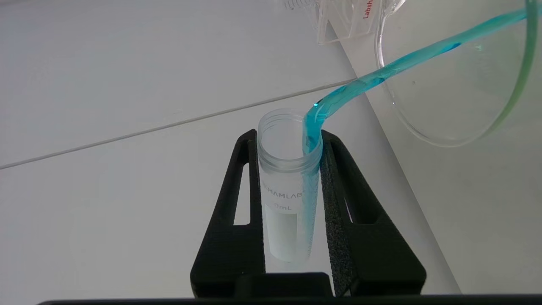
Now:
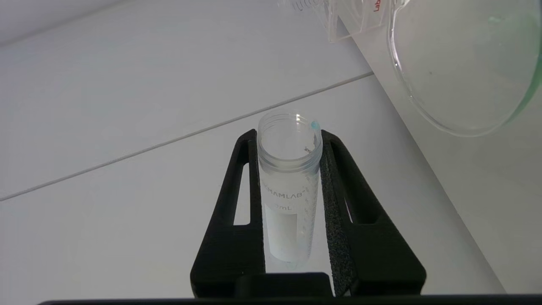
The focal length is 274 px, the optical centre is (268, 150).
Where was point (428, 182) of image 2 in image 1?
[402, 187]
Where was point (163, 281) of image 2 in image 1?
[134, 272]
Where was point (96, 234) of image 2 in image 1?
[65, 221]
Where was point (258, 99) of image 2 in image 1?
[243, 95]
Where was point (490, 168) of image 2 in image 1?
[459, 177]
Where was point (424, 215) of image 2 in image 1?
[395, 218]
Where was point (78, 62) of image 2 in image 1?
[56, 39]
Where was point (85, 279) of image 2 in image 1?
[50, 268]
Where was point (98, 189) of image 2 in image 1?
[70, 175]
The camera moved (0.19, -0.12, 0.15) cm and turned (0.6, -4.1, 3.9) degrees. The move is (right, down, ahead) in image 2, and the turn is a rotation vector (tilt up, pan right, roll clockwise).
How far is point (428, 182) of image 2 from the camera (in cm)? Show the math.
Same point in image 1: (402, 187)
Lens distortion: small
Corrected for the turn = (402, 187) rotated by (-0.6, 4.1, -3.9) degrees = (430, 181)
Disparity in x = 430 - 428 = 2 px, too small to triangulate
Depth ≈ 35.2 cm
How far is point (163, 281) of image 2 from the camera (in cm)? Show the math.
Same point in image 1: (134, 272)
Lens distortion: small
Corrected for the turn = (134, 272) rotated by (-0.6, 4.1, -3.9) degrees = (165, 280)
Disparity in x = 165 - 163 = 2 px, too small to triangulate
Depth ≈ 36.3 cm
